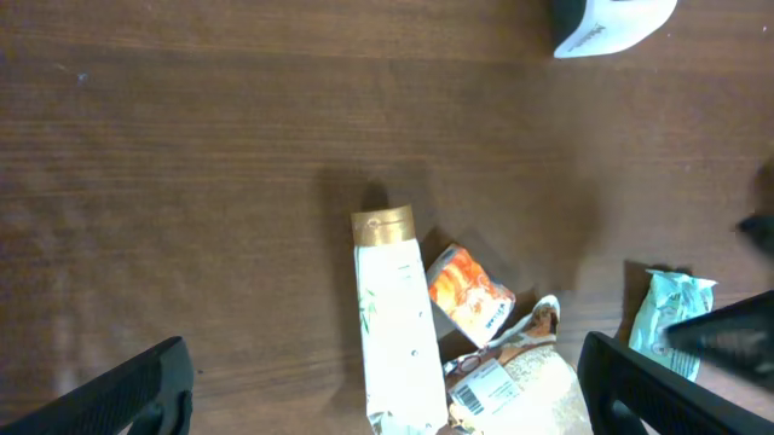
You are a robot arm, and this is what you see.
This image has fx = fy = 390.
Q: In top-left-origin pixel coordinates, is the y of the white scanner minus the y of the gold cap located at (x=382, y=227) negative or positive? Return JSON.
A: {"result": "negative"}
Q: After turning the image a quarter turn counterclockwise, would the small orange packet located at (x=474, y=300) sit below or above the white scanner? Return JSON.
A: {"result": "below"}
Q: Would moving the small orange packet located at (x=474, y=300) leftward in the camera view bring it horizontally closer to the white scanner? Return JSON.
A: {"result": "no"}
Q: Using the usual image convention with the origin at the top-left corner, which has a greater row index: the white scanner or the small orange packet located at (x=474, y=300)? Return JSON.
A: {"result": "the small orange packet"}
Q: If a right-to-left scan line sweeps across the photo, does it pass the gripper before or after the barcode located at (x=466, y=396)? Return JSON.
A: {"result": "after"}
